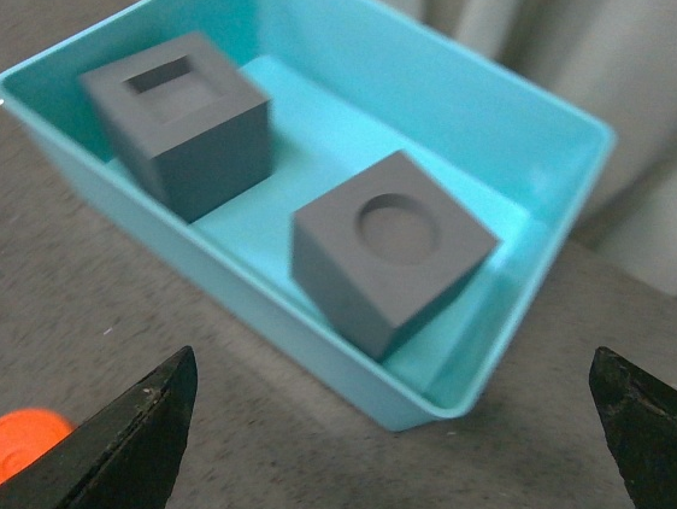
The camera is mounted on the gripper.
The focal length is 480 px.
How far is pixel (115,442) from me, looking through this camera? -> 7.1 centimeters
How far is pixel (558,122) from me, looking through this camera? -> 31.5 centimeters
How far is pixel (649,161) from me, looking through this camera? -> 33.7 centimeters
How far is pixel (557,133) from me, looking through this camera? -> 31.9 centimeters
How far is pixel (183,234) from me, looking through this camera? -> 22.8 centimeters
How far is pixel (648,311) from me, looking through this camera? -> 33.1 centimeters
